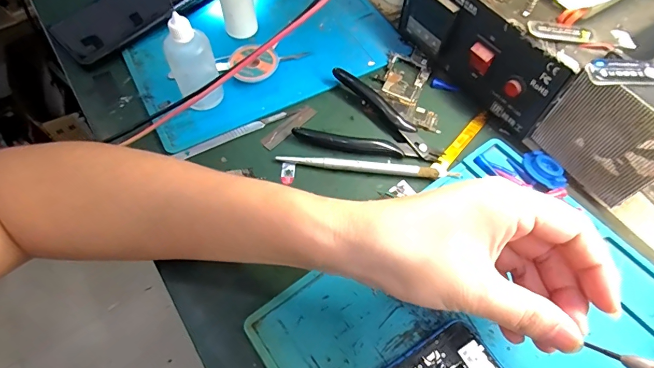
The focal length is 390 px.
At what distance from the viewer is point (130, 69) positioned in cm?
36.2

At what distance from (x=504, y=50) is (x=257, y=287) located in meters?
0.25

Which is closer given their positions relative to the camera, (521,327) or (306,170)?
(521,327)

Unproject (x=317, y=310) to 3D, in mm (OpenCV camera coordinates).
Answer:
(-6, 84, 259)

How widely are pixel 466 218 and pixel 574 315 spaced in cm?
7.9

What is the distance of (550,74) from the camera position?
27.1 cm

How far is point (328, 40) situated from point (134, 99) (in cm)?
19.2

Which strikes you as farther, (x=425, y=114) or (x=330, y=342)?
(x=425, y=114)

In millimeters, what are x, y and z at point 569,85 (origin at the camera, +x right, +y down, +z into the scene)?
(167, -68, 270)

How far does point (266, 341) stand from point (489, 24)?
0.28 m

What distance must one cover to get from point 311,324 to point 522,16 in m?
0.26

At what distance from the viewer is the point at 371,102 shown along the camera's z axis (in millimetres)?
350

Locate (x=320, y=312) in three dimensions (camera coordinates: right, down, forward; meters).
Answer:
(-0.004, 0.085, 0.259)

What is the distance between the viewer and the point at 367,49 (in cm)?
38.4

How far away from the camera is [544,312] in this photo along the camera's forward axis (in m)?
0.19

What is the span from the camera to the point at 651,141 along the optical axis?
0.25 m

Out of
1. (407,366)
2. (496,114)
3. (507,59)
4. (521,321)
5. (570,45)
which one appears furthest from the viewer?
(496,114)

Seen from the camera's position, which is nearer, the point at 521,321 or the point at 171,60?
the point at 521,321

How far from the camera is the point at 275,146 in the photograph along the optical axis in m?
0.33

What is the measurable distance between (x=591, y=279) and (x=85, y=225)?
274mm

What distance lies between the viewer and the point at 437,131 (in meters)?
0.34

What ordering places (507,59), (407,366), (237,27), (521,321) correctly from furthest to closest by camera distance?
(237,27), (507,59), (407,366), (521,321)

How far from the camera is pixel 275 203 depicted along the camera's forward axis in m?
0.20
